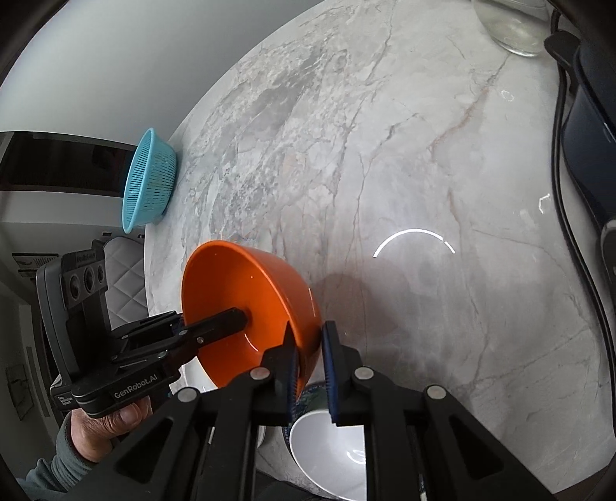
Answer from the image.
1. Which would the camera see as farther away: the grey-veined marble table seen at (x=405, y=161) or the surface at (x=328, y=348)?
the grey-veined marble table seen at (x=405, y=161)
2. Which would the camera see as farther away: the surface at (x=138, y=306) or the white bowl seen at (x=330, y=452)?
the surface at (x=138, y=306)
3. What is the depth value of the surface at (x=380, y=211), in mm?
195 millimetres
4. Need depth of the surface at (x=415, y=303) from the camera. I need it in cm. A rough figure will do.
17 centimetres
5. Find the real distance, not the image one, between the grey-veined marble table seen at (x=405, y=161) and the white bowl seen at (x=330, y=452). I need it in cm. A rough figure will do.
27 centimetres
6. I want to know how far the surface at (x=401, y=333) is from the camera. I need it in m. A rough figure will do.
0.18 metres
